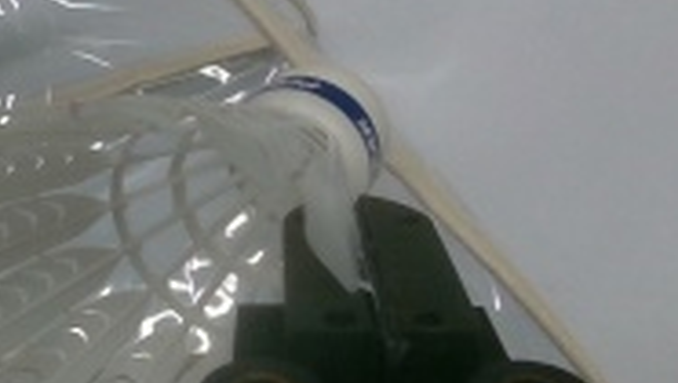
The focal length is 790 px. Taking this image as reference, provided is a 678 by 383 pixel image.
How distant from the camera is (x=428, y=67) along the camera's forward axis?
412 millimetres

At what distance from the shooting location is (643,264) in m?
0.399

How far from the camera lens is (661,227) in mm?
407

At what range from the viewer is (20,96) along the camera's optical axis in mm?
368

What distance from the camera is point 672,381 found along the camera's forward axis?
381 mm

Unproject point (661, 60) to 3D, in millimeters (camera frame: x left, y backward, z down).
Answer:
(-172, -441, -70)

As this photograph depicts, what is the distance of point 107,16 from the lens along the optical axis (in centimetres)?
38.8

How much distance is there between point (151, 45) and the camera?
1.269 feet

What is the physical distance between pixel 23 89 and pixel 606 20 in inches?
12.08

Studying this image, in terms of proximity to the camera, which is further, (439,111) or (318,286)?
(439,111)

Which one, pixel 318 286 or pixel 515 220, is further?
pixel 515 220

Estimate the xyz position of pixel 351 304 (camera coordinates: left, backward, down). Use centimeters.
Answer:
(-0.1, -9.1, 1.3)

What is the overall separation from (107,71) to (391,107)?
141mm

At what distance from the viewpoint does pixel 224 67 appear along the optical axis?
0.388 metres

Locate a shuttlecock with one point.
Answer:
(122, 224)

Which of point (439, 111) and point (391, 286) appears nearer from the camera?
point (391, 286)

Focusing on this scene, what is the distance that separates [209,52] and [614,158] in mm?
211

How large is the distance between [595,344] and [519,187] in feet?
0.271
